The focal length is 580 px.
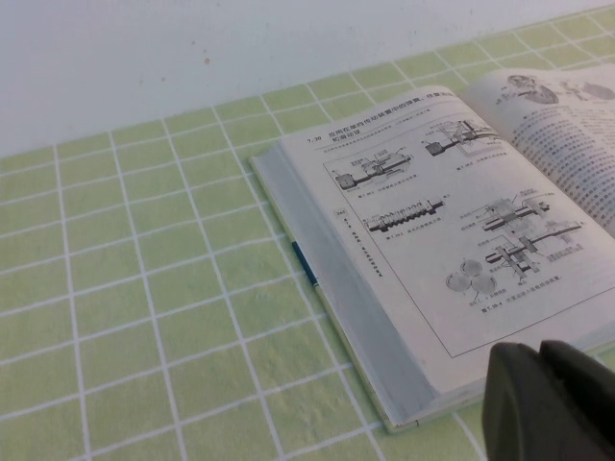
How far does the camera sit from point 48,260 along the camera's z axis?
41.3cm

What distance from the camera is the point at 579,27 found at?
0.649 meters

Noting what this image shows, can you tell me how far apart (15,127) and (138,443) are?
1.023ft

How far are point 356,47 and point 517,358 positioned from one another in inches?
20.66

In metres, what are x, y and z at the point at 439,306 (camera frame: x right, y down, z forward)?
(0.082, 0.042, 0.351)

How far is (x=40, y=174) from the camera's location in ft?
1.591

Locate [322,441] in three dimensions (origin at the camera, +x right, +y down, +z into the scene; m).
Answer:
(0.010, 0.109, 0.310)

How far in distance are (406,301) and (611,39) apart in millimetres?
456

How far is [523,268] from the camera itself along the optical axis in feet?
1.198

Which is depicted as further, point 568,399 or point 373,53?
point 373,53

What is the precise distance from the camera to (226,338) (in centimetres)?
36.0

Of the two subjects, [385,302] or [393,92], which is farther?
[393,92]

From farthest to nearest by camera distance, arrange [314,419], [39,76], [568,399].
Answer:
[39,76] → [314,419] → [568,399]

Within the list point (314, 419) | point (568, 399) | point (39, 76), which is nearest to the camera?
point (568, 399)

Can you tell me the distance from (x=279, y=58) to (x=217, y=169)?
140 millimetres

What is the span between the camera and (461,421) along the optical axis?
31.5 cm

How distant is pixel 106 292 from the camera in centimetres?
39.0

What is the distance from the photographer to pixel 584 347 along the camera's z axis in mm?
335

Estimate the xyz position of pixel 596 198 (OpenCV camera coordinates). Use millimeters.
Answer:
(206, -28, 414)

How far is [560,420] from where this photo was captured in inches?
3.20

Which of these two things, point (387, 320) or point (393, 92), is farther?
point (393, 92)

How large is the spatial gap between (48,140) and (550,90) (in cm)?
44.1

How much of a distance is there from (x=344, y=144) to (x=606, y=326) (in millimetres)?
237
